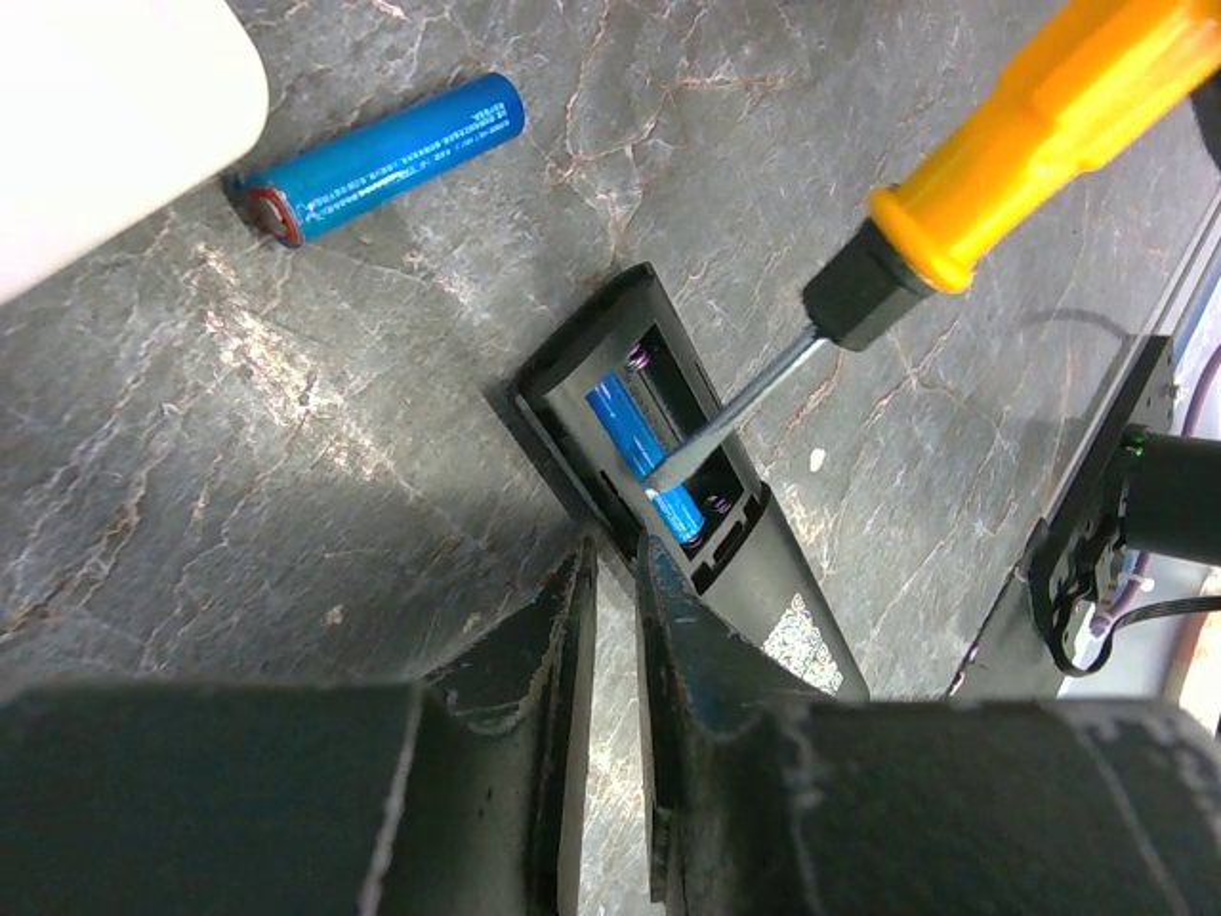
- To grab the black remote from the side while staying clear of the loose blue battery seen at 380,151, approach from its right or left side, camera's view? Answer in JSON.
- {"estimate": "right"}
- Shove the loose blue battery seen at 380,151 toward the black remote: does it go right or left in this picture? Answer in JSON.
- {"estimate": "right"}
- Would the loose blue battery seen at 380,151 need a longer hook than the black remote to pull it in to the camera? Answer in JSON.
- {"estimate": "no"}
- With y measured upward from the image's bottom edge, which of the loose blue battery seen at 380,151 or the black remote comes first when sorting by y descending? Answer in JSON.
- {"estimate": "the loose blue battery"}
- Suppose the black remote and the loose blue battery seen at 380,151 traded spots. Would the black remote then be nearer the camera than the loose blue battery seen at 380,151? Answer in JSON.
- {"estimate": "yes"}
